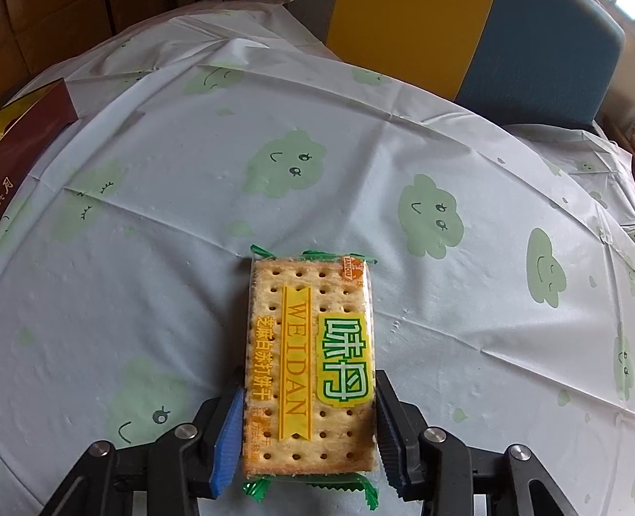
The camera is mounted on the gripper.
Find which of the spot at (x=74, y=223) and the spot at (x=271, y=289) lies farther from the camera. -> spot at (x=74, y=223)
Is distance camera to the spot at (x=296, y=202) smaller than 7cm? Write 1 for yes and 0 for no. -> 0
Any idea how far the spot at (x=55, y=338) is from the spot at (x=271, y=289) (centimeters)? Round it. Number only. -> 12
